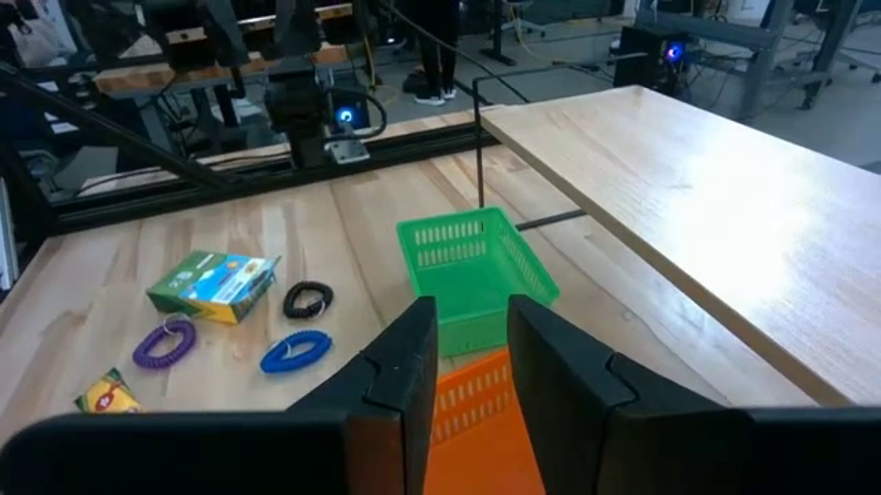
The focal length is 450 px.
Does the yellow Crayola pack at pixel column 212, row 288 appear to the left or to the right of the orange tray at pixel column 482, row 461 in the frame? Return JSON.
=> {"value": "left"}
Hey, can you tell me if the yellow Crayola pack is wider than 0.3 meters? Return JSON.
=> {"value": false}
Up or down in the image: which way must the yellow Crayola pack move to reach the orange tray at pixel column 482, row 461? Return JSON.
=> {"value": "down"}
